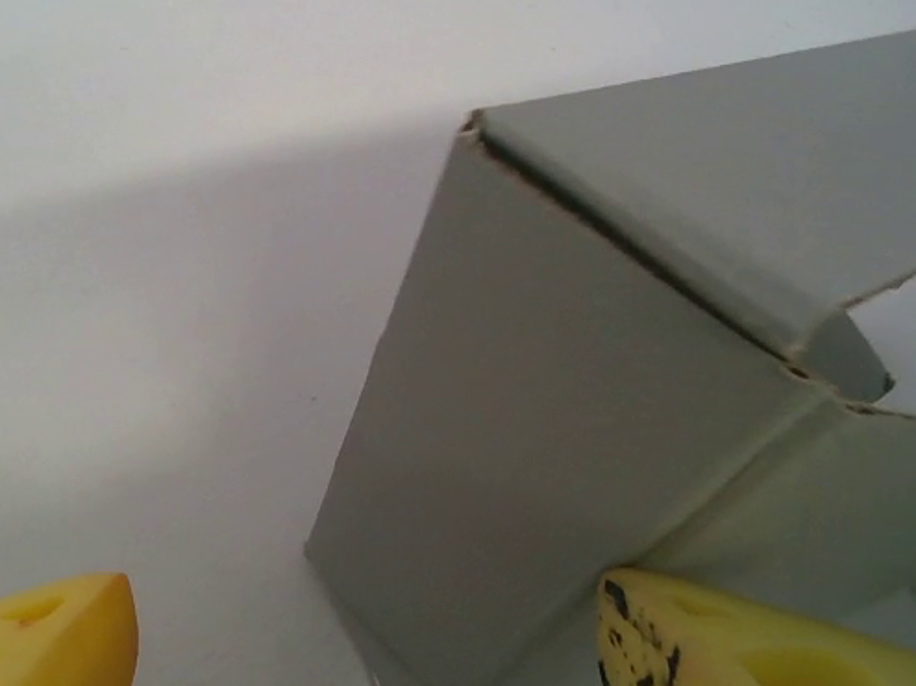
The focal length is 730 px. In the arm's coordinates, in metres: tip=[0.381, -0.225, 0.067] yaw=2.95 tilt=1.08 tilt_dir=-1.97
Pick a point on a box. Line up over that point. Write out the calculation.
Box: pixel (626, 370)
Going straight down, the gripper lands at: (268, 672)
Gap right in the image ~ 0.012 m
Gap up in the image ~ 0.016 m
Image right, in the arm's axes = (cos(yaw), sin(yaw)) = (cos(2.95), sin(2.95)) = (-0.982, 0.190)
Image up, in the arm's axes = (-sin(yaw), cos(yaw)) = (-0.190, -0.982)
Move = gap right * image right + gap up * image up = 0.012 * (-0.982, 0.190) + 0.016 * (-0.190, -0.982) = (-0.015, -0.013) m
Target = tip + move = (0.381, -0.225) + (-0.015, -0.013) = (0.366, -0.238) m
Length of the move = sqrt((-0.015)**2 + (-0.013)**2) = 0.01985 m
Lined up already (within 0.02 m)? 0.01985 < 0.02, so yes
